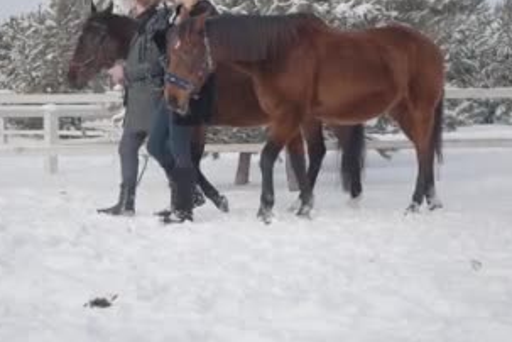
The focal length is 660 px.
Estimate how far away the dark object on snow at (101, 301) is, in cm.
291.0
